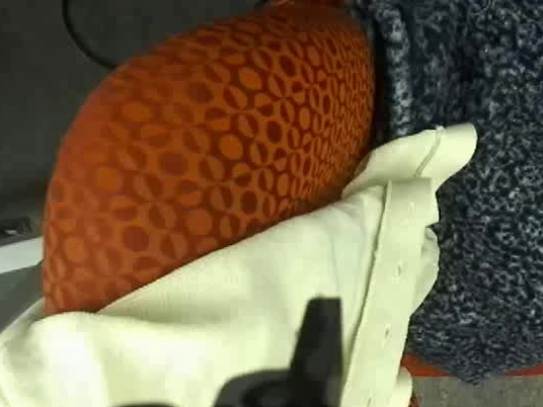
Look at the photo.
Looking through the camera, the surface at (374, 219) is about 19.4 inches away.
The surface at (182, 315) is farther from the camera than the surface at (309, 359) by 8.6 inches.
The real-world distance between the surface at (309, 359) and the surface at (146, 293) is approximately 9.2 inches.
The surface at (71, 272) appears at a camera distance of 14.6 inches.
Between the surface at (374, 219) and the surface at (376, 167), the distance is 2.9 inches.
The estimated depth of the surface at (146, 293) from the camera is 14.0 inches.
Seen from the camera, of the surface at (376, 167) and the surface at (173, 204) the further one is the surface at (376, 167).
